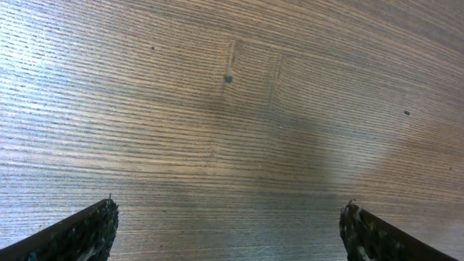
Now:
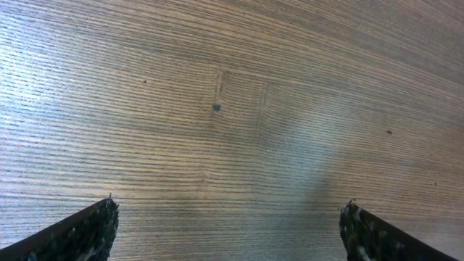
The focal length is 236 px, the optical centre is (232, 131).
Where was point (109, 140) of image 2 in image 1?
[114, 109]
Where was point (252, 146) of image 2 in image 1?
[264, 121]
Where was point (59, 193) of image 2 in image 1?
[63, 163]
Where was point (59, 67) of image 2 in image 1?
[61, 28]
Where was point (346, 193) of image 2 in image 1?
[358, 175]
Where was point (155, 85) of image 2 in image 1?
[163, 52]
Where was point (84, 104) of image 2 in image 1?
[88, 69]
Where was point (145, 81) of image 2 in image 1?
[153, 47]
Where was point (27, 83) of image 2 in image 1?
[26, 45]
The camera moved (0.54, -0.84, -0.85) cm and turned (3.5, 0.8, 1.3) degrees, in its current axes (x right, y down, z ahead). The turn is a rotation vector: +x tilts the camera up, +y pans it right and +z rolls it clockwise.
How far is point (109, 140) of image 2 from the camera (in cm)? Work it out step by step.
Match in image 1: (114, 109)
Lens distortion: small
Without the rotation = (114, 109) rotated by (-3.5, -0.8, -1.3) degrees = (110, 126)
Disparity in y = 126 - 140 = -14 px
Pixels from centre = 126 - 131 = -5 px
Depth = (focal length * move down - pixels from centre * move ahead) / disparity = (236 * (-0.84) - (-5) * (-0.85)) / (-14) = (-198.24 - 4.25) / (-14) = -202.49 / (-14) = 14.5 cm
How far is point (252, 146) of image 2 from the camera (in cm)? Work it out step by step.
Match in image 1: (264, 121)
Lens distortion: small
Without the rotation = (264, 121) rotated by (-3.5, -0.8, -1.3) degrees = (261, 135)
Disparity in y = 135 - 146 = -11 px
Pixels from centre = 135 - 131 = 4 px
Depth = (focal length * move down - pixels from centre * move ahead) / disparity = (236 * (-0.84) - 4 * (-0.85)) / (-11) = (-198.24 - (-3.4)) / (-11) = -194.84 / (-11) = 17.7 cm
